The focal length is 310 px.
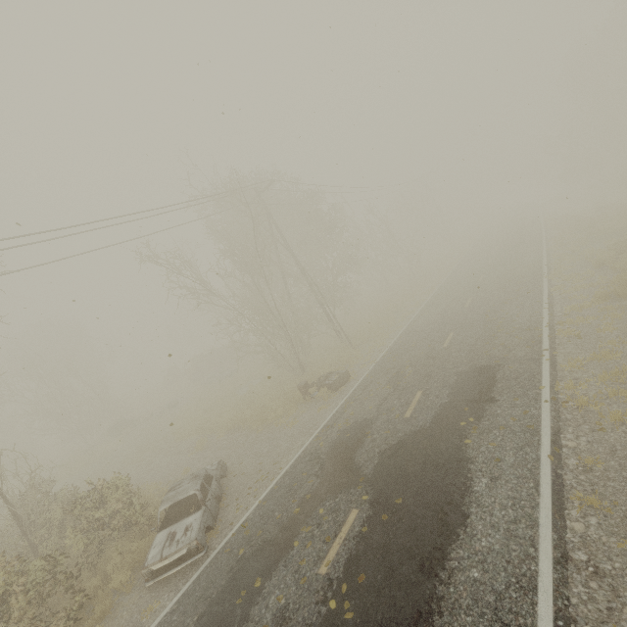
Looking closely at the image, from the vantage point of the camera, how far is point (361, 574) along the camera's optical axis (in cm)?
574

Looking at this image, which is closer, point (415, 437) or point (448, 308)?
point (415, 437)

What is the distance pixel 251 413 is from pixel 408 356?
29.2 ft

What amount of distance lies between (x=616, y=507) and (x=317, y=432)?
8.31m

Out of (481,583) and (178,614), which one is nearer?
(481,583)

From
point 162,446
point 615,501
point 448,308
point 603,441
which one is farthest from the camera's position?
point 162,446

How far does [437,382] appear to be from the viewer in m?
11.0

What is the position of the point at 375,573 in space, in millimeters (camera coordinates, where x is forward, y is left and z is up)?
(5668, -1125, -4703)

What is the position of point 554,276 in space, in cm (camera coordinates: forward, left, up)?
(1597, -1230, 187)

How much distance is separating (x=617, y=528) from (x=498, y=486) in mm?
1737

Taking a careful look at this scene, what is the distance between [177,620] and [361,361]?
12.9 meters

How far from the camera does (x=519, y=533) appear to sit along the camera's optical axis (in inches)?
209

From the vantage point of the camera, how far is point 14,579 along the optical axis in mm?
7656

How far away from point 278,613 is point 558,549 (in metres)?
4.92

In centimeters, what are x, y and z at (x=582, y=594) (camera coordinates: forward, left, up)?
(436, -374, -390)

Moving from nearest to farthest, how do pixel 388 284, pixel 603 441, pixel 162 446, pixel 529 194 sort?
1. pixel 603 441
2. pixel 162 446
3. pixel 388 284
4. pixel 529 194

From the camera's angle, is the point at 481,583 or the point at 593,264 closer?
the point at 481,583

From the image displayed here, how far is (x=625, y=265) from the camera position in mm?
12750

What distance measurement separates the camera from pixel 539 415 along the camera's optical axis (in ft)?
24.9

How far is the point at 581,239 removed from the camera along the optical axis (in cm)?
1894

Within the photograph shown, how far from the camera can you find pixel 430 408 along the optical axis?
9.76 m
